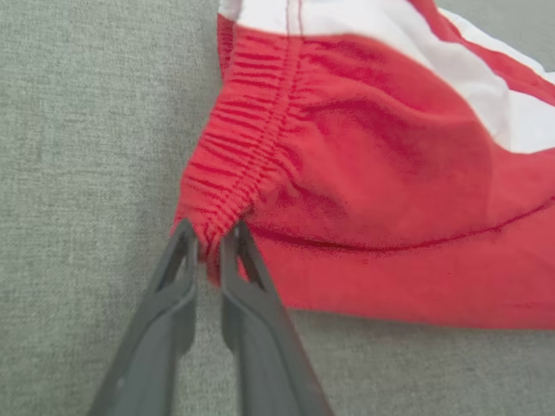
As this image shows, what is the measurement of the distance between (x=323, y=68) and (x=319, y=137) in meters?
0.02

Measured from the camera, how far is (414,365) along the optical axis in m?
0.15

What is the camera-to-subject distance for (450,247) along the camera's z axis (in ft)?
0.51

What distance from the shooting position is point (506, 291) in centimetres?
16.0

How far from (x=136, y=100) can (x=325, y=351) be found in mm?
103

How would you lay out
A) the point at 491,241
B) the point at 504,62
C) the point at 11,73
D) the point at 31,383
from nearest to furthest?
1. the point at 31,383
2. the point at 11,73
3. the point at 491,241
4. the point at 504,62

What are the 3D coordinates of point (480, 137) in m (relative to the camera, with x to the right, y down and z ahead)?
(0.059, -0.021, 0.135)

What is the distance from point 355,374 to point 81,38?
147mm

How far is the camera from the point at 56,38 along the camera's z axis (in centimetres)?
13.6

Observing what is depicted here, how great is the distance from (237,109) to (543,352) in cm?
15.8

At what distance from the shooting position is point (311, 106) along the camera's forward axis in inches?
4.33

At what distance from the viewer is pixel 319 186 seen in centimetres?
11.5

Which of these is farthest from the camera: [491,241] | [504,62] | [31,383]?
[504,62]

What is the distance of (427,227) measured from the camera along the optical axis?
5.57 inches

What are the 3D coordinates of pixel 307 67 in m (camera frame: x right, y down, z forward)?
(0.008, -0.037, 0.110)

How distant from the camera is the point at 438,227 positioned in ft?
0.47

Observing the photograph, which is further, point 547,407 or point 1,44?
point 547,407

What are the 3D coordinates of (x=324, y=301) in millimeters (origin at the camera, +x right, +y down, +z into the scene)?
(13, 27, 129)

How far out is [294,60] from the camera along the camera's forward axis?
0.355ft

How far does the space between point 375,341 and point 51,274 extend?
0.338ft

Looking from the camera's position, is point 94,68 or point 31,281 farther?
point 94,68

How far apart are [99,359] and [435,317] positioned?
0.10m

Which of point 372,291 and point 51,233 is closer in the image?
point 51,233
